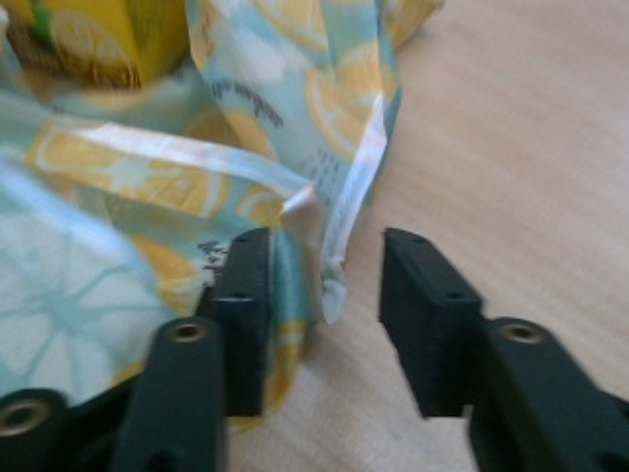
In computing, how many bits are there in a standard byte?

Eight bits.

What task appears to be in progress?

The gripper appears to be about to grasp the edge of the patterned bag or wrapping.

Any idea how far point 508,111 is from the carton near 99,32? (in m) Number only.

0.175

Which one is deeper in the image, the point near 22,266 or point 508,111?

point 508,111

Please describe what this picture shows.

A dark two-fingered gripper is positioned over a light wood-grain surface beside a crinkled light blue item printed with yellow citrus slices, with a yellow object visible at the upper left.

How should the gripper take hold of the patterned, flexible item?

Gently pinch its upright edge.

